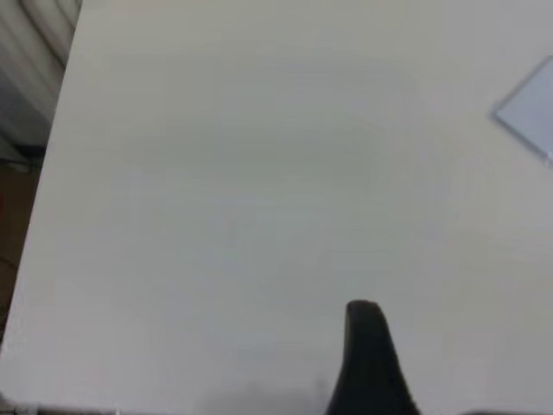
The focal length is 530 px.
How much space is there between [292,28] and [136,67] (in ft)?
0.604

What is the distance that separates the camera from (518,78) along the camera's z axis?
57.0cm

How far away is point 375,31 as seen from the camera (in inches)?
23.75

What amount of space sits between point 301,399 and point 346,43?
0.384m

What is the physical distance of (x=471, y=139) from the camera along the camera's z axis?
552 mm

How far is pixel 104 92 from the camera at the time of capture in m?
0.604

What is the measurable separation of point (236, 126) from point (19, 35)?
0.285 m

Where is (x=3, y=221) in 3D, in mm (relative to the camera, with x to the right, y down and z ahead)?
(-508, 14, 975)

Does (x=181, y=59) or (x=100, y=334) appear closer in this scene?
(x=100, y=334)

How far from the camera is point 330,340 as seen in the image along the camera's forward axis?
499 mm

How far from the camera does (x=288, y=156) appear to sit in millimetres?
563

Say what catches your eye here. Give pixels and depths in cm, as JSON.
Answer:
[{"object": "bag", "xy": [530, 117], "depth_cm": 55.2}]

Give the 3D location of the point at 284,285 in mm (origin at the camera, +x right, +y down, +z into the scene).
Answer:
(2, 71, 519)

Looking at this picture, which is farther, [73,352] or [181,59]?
[181,59]

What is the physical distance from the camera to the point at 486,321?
49.3cm

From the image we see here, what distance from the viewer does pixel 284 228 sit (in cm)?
53.7

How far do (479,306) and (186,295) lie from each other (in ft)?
0.920
